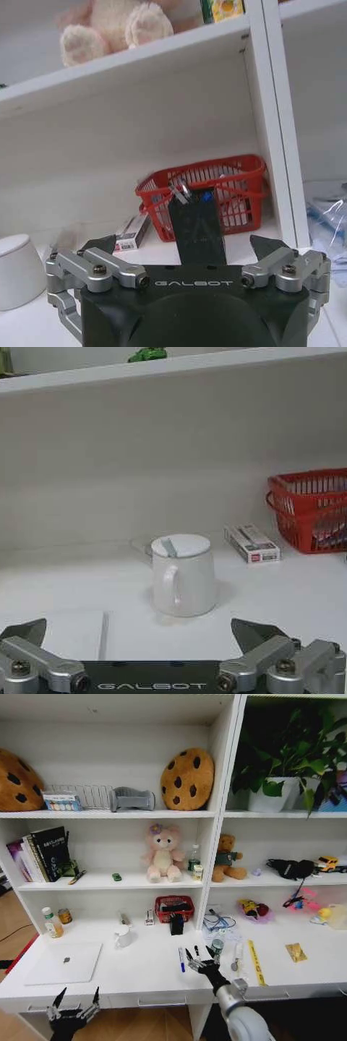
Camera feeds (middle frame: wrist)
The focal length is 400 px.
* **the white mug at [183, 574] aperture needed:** 3.4 in
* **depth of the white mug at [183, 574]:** 21.1 in
